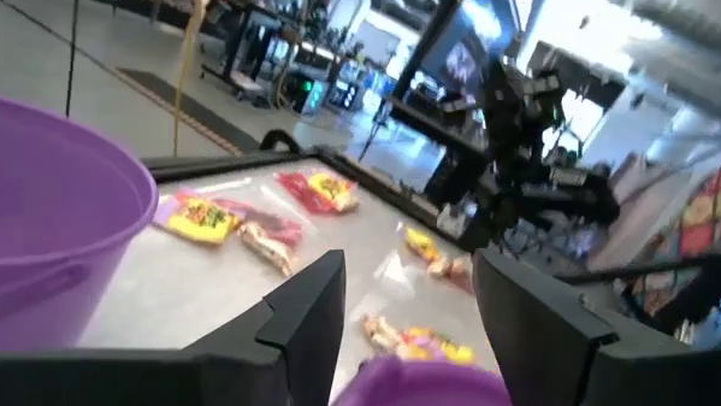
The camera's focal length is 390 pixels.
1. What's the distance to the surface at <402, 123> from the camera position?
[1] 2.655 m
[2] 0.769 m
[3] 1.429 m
[3] 1.429 m
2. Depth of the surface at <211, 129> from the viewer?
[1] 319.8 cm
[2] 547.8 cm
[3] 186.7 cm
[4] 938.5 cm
[1] 319.8 cm
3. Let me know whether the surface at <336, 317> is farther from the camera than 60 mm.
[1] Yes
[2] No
[1] Yes
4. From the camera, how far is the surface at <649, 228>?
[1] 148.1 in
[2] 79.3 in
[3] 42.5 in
[1] 148.1 in
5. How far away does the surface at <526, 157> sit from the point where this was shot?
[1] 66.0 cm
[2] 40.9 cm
[1] 66.0 cm
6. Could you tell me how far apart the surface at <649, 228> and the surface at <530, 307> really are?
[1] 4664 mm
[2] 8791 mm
[1] 4664 mm
